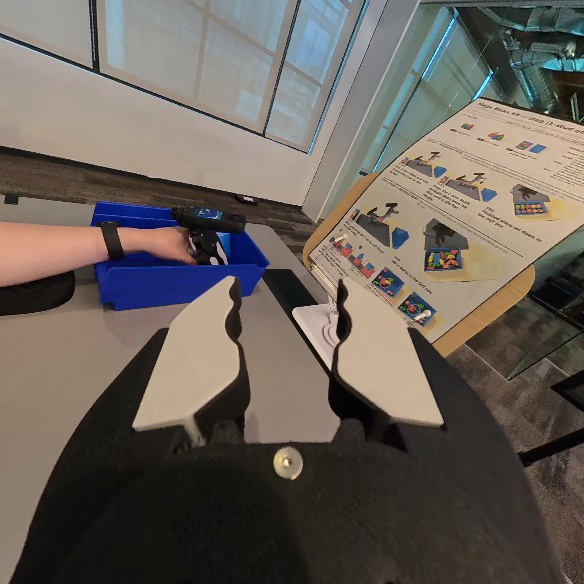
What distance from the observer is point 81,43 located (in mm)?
1823

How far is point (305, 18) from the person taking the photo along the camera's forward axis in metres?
2.38

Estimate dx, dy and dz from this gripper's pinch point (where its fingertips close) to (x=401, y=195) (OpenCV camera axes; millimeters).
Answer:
(196, -164, 290)

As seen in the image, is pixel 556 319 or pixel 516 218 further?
pixel 556 319

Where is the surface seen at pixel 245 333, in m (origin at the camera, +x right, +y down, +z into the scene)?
(-0.094, 0.083, 0.489)

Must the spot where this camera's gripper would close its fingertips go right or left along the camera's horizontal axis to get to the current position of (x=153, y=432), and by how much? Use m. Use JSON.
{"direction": "left", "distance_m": 0.032}

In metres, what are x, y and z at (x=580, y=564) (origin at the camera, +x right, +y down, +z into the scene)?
(1.330, 1.255, 1.129)

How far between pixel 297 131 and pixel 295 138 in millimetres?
86

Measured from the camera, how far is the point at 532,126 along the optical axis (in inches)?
15.25

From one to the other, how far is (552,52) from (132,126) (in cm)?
452.0

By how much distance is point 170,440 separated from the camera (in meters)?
0.06

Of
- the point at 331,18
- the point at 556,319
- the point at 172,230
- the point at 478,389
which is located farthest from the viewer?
the point at 556,319

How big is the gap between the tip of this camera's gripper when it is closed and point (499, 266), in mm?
335

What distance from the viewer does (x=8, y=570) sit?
0.660 ft

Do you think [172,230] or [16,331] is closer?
[16,331]

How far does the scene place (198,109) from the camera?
7.989 feet

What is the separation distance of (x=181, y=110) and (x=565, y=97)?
5.66 meters

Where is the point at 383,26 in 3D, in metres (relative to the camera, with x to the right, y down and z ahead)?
(0.968, -2.810, 2.594)

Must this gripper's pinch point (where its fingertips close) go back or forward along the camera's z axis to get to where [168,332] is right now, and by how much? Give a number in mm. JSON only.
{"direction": "back", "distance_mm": 56}

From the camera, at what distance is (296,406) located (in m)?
0.41

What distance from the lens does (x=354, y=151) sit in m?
3.30

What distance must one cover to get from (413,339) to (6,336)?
0.49 metres

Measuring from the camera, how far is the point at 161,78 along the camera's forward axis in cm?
216.5

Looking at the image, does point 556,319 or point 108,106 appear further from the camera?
point 556,319

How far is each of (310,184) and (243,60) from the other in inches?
62.46

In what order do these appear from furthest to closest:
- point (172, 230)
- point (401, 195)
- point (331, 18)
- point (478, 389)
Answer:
point (331, 18), point (478, 389), point (172, 230), point (401, 195)

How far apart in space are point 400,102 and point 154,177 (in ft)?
11.42
